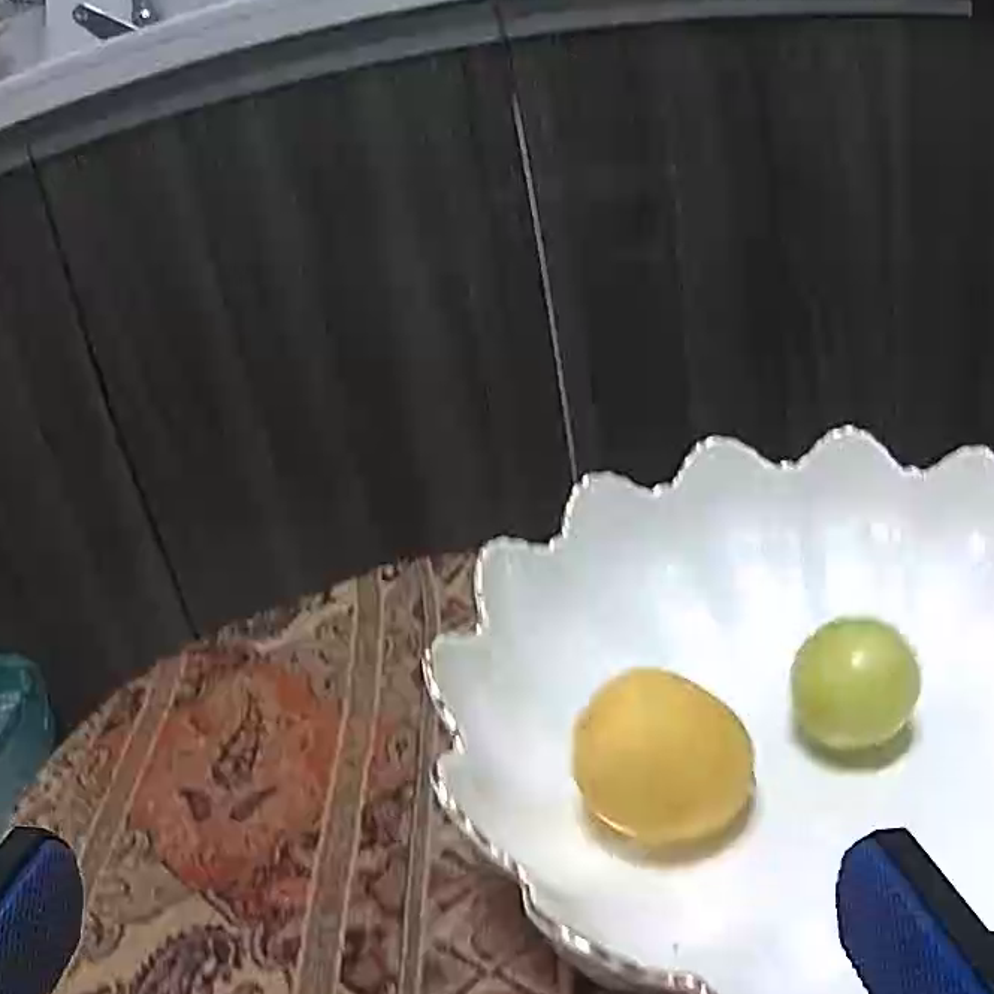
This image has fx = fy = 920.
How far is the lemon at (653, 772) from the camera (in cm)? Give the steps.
Actual span ≈ 5.5 cm
Opposite edges: (611, 829), (712, 695)
Apparent span = √((712 - 611)² + (829 - 695)²) = 168 px
Distance = focal length × actual span / apparent span = 920 × 5.5 / 168 = 30.1 cm
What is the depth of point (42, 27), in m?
1.07
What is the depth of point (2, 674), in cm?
93.2
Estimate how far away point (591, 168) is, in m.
0.68
